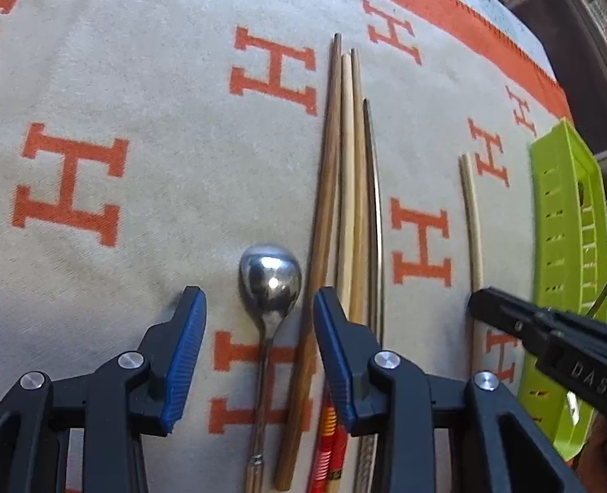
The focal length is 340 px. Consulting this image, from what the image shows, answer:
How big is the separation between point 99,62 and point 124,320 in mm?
112

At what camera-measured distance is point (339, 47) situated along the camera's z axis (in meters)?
0.172

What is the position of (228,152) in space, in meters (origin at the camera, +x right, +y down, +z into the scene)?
(-0.031, -0.040, 0.138)

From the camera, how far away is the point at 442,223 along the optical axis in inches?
7.45

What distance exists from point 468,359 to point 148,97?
0.225 meters

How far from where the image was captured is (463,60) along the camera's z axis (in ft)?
0.776

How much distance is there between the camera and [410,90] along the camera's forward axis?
0.196 meters

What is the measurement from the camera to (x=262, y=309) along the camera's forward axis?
13.2 centimetres

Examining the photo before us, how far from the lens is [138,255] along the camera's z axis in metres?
0.118

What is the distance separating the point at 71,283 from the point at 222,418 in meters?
0.079

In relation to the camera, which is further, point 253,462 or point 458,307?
point 458,307

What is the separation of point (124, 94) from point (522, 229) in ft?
0.925

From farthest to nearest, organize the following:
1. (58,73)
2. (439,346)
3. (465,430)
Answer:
(439,346) > (58,73) > (465,430)

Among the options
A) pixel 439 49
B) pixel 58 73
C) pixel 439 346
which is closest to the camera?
pixel 58 73

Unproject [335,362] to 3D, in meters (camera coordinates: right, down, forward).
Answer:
(0.009, 0.032, 0.090)

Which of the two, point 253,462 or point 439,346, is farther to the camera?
point 439,346

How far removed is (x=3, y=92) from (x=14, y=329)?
0.101 meters

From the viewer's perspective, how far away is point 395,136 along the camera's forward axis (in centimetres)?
18.2

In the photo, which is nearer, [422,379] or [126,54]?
[422,379]

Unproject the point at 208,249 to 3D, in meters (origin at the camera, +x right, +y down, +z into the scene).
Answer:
(-0.037, 0.002, 0.130)

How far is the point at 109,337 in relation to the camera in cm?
10.9

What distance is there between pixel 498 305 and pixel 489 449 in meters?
0.137

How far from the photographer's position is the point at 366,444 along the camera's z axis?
0.489 ft
